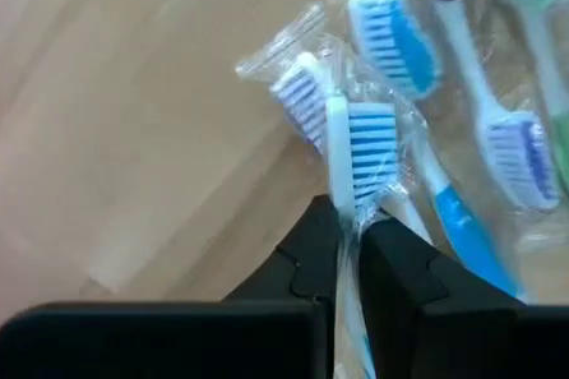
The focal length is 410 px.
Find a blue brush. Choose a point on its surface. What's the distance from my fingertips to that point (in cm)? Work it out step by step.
Where the fingertips would meet: pixel (345, 225), depth ≈ 11.0 cm
Blue brush: pixel (393, 40), depth ≈ 11.4 cm
Forward = object depth - fingertip depth = 11.4 - 11.0 = 0.4 cm
Right of the fingertips ≈ 1.4 cm
Down from the fingertips ≈ -5.0 cm
Distance = sqrt(forward^2 + right^2 + down^2) = sqrt(0.4^2 + 1.4^2 + (-5.0)^2) = 5.2 cm
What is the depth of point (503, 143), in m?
0.126
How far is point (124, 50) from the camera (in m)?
0.129
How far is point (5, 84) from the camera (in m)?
0.133
